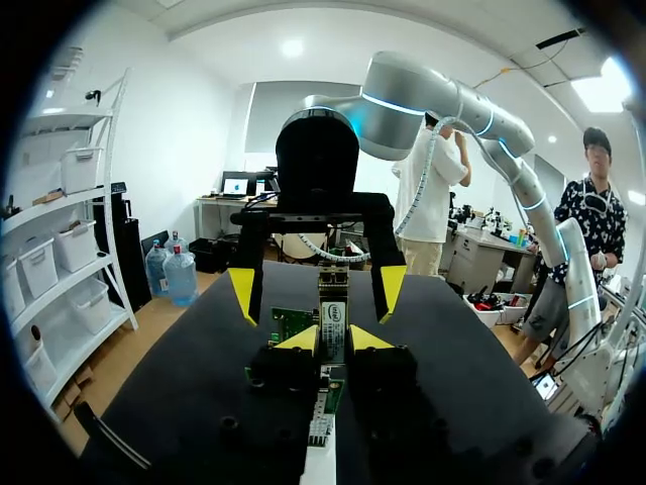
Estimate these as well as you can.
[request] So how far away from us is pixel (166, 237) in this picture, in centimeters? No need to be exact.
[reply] Roughly 186 cm.
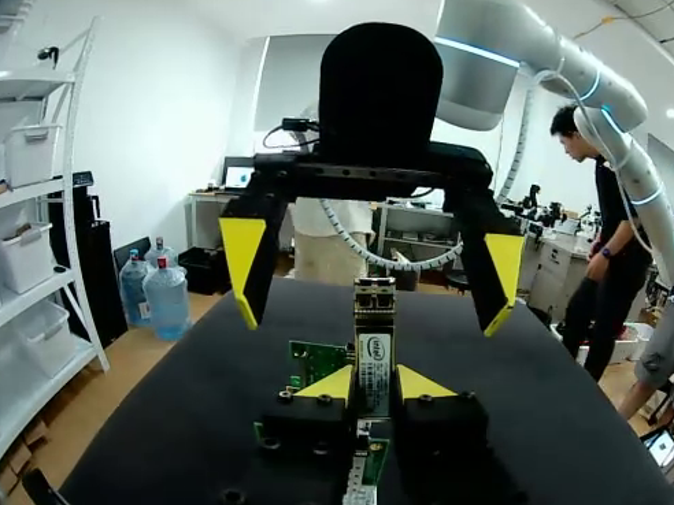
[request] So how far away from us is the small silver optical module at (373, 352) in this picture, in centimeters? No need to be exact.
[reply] Roughly 11 cm.
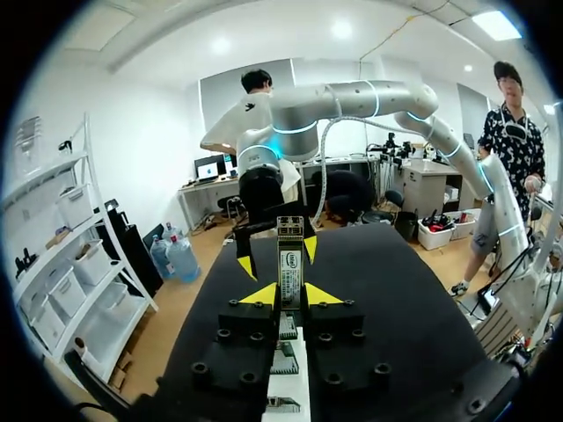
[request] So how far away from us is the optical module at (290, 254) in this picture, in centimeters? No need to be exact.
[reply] Roughly 11 cm.
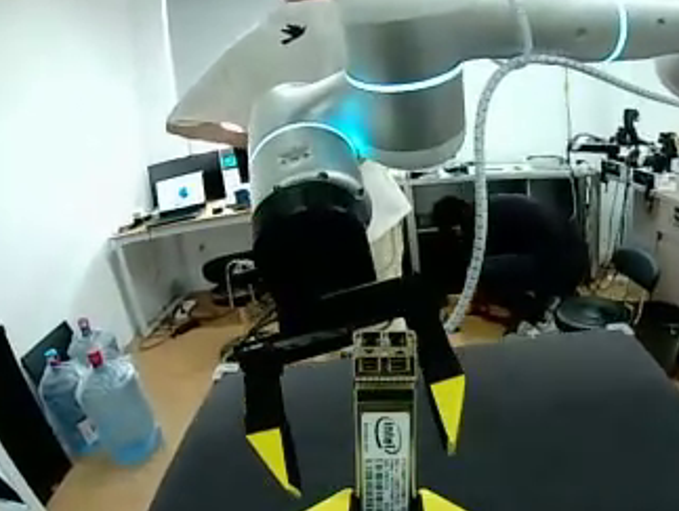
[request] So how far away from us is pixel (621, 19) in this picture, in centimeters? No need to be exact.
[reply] Roughly 29 cm.
